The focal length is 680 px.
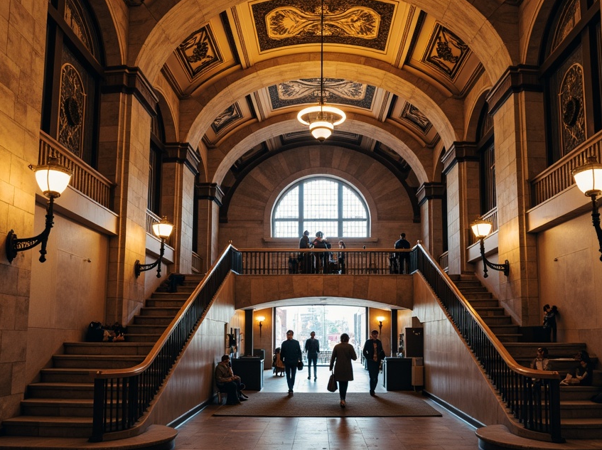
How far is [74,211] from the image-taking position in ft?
35.2

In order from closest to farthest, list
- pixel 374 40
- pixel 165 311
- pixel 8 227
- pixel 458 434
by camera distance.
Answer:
pixel 8 227 → pixel 458 434 → pixel 165 311 → pixel 374 40

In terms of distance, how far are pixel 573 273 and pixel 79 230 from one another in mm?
8306

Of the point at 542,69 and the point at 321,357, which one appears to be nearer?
the point at 542,69

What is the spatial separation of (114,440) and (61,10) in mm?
7106

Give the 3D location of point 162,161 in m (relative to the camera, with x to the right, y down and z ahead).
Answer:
(-3.81, -1.74, 18.75)

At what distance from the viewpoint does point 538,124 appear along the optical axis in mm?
13208

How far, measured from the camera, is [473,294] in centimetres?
1570

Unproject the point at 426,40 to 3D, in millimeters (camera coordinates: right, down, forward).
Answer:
(3170, -4657, 16938)

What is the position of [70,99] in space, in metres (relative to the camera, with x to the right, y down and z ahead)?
(-3.98, -2.16, 11.73)

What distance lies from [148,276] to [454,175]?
889 cm

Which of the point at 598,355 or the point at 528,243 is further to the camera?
the point at 528,243

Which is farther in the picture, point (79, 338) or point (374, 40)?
point (374, 40)

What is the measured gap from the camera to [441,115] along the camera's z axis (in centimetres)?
1870

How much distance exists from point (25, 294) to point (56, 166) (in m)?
1.72

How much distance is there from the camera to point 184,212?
19.2 metres

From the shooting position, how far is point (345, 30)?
57.4 feet

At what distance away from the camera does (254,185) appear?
2687cm

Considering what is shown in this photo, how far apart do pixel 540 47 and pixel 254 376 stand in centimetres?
1026

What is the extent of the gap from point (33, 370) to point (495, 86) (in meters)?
10.3

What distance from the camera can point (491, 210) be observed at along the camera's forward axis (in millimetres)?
16932

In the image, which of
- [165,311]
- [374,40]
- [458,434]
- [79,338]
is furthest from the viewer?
[374,40]

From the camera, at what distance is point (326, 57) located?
18750 mm
